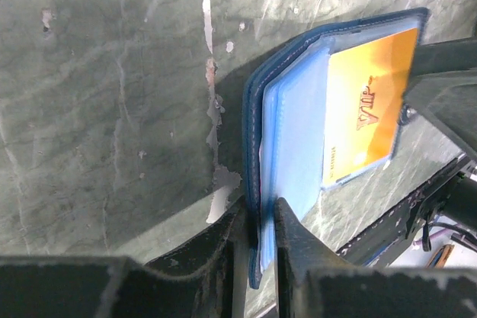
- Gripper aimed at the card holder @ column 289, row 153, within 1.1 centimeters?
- no
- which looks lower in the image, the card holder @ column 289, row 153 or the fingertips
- the fingertips
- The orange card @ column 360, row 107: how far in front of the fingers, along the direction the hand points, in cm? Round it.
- roughly 5 centimeters
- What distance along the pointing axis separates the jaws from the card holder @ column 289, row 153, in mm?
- roughly 7 millimeters
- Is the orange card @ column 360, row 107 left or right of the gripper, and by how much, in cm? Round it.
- right 5 centimeters
